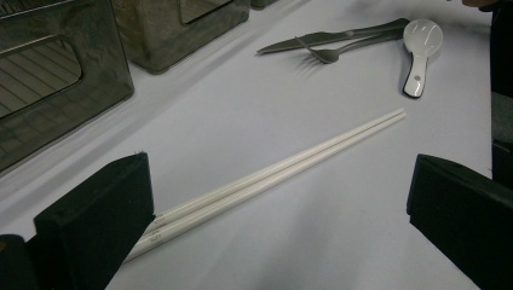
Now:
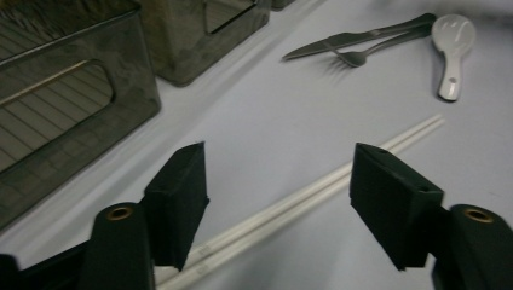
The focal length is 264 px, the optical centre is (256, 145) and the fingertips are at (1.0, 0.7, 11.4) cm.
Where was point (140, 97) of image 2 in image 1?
[113, 80]
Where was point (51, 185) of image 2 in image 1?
[16, 157]
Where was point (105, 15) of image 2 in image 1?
out of view
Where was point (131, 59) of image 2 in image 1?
[102, 41]
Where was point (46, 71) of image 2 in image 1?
[6, 42]
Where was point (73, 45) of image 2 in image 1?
[37, 18]
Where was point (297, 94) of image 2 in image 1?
[268, 86]
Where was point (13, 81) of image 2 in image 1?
out of view
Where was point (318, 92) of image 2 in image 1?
[289, 84]
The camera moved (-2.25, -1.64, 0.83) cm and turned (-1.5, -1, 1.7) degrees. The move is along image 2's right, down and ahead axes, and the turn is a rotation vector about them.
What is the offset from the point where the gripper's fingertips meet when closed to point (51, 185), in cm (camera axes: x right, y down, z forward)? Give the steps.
Match in image 1: (16, 157)
Lens distortion: small
Without the rotation = (16, 157) rotated by (1.5, 1, -1.7) degrees = (25, 157)
Disparity in y = 157 − 185 = -28 px
Pixels from centre = 157 − 145 = 12 px
Depth = (focal length × move down − pixels from centre × move ahead) / disparity = (264 × (-1.64) − 12 × 0.83) / (-28) = (-432.96 − 9.96) / (-28) = -442.92 / (-28) = 15.8 cm
Right of the camera = (x − centre x) × depth / focal length = (51 − 256) × 15.8 / 264 = -12.3 cm
Down from the camera = (y − centre y) × depth / focal length = (185 − 145) × 15.8 / 264 = 2.4 cm
Offset = (right, down, depth) − fingertips = (-12.3, 2.4, 15.8) − (1.0, 0.7, 11.4) = (-13.3, 1.7, 4.4) cm
Between the fingers? no
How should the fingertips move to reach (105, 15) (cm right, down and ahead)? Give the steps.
Match in image 1: out of view, so can't triangulate
Depth by eye ≈ 18.0 cm
Right of the camera ≈ -10.4 cm
Down from the camera ≈ -9.0 cm
Offset = (right, down, depth) − fingertips = (-10.4, -9.0, 18.0) − (1.0, 0.7, 11.4) = (-11.4, -9.7, 6.6) cm
Between the fingers? no
